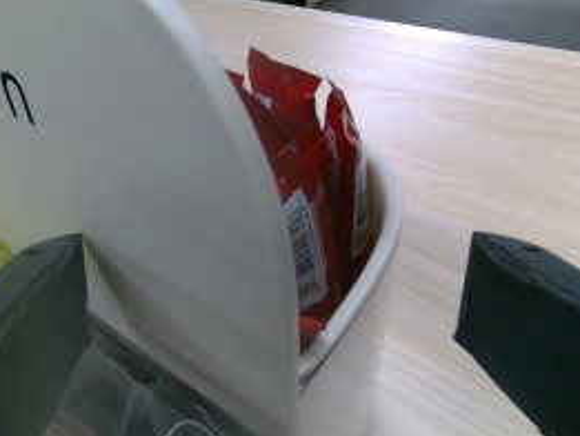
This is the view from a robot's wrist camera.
Check whether the distance from the camera to the spot at x=83, y=34 exceeds 100 millimetres. Reply YES or NO.
=> NO
Check whether the distance from the camera to the white divider @ x=96, y=139 exceeds 45 millimetres. Reply YES or NO.
=> YES
Check whether the distance from the camera to the spot at x=92, y=212 exceeds 60 millimetres. Reply YES or NO.
=> YES
Check whether the distance from the camera to the spot at x=443, y=381 exceeds 310 millimetres. Reply YES or NO.
=> NO
Check whether the distance from the camera to the spot at x=347, y=192 exceeds 60 millimetres. Reply YES or NO.
=> YES
Check whether the distance from the camera to the spot at x=481, y=252 exceeds 60 millimetres. Reply YES or NO.
=> YES
how far away is the spot at x=18, y=303 from the camera in this shot
Report lengths in mm. Reply in plain English.
=> That's 63 millimetres.
